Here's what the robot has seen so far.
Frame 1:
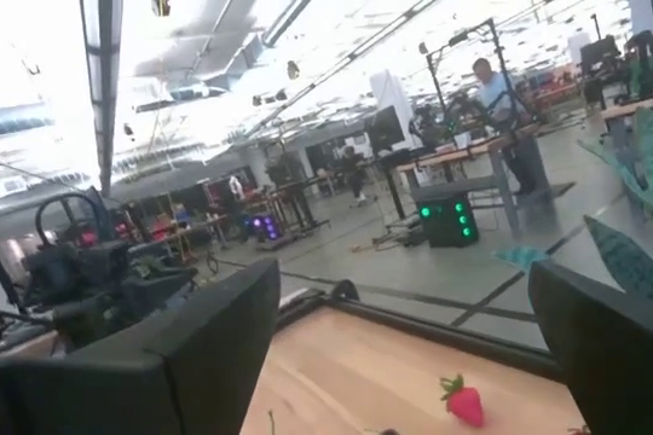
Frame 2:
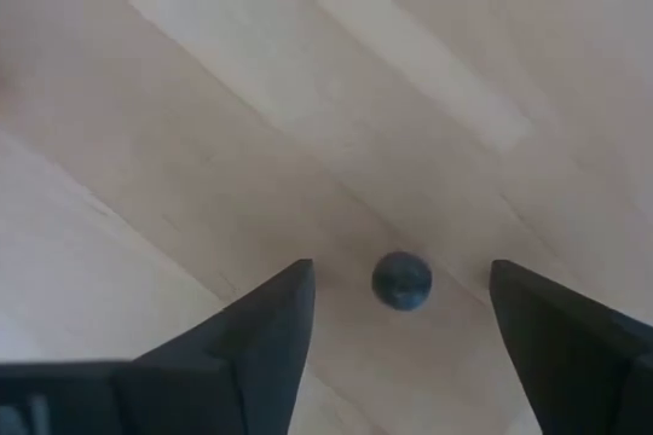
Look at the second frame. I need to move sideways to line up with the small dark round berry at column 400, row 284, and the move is 0.3 cm to the left.
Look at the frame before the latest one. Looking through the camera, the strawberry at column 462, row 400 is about 37.4 cm away.
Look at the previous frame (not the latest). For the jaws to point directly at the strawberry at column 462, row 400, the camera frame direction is down.
